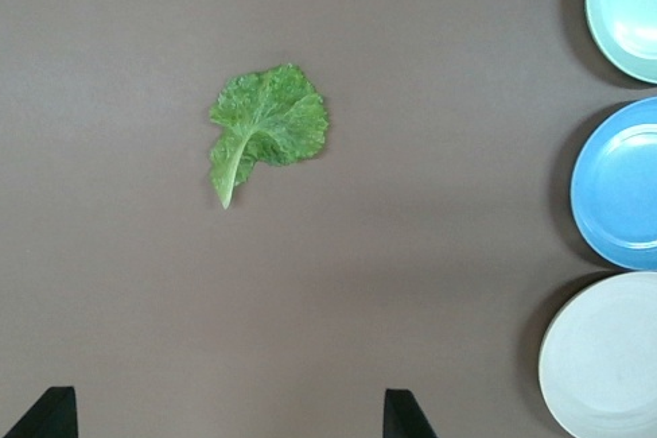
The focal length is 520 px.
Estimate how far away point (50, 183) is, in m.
0.614
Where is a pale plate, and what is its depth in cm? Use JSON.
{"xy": [615, 344], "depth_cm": 62.3}
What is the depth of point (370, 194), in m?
0.611
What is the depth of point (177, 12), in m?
0.582
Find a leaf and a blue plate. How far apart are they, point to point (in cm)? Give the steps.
Leaf: at (272, 115), depth ≈ 58.4 cm
Blue plate: at (630, 174), depth ≈ 59.1 cm
Offset in the image plane ≈ 41.4 cm
Depth offset = 59.1 − 58.4 = 0.7 cm
Total distance = √(offset in the image plane² + depth offset²) = √(41.4² + 0.7²) = 41.4 cm
